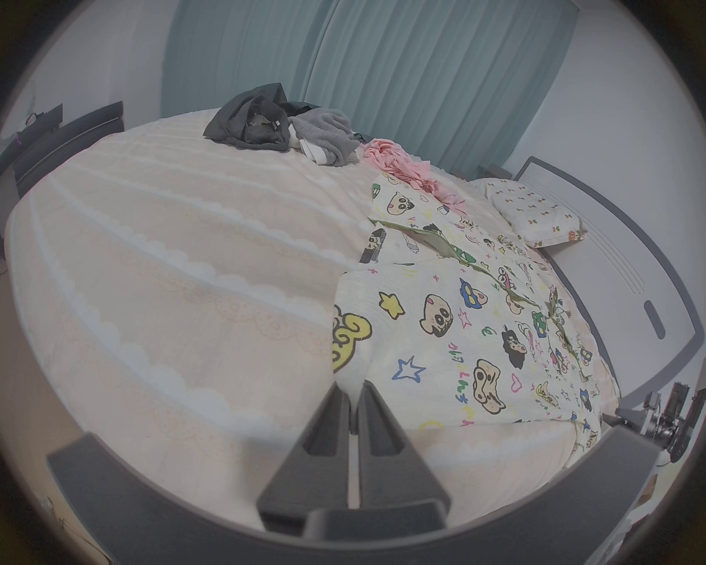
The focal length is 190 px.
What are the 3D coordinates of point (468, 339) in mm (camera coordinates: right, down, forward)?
(105, 51, 152)

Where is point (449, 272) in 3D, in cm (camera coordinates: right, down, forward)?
(11.1, -1.2, 20.3)

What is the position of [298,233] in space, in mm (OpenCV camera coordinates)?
(-55, -51, 191)

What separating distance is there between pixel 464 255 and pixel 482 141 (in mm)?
1671

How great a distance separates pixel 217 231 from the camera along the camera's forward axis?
0.502 feet

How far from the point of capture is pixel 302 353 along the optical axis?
112mm

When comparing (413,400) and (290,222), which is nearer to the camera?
(413,400)

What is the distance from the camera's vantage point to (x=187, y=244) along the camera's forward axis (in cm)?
13.2

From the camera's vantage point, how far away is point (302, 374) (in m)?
0.10

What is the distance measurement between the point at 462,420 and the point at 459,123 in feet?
5.89

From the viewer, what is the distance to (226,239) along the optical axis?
0.15 metres

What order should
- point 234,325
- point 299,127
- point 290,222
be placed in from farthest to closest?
1. point 299,127
2. point 290,222
3. point 234,325

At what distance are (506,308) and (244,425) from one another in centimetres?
30.0

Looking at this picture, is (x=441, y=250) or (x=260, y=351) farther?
(x=441, y=250)

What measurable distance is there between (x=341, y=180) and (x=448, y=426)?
362 mm

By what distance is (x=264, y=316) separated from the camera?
11.9 cm

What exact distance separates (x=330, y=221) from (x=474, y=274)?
0.665ft

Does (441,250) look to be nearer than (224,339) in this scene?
No

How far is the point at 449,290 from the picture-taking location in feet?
0.59

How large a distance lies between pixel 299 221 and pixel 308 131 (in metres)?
0.28

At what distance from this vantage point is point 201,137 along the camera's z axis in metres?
0.31

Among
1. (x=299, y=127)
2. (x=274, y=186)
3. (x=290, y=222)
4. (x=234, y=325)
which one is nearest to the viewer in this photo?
(x=234, y=325)

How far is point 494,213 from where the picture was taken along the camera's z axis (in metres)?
0.70
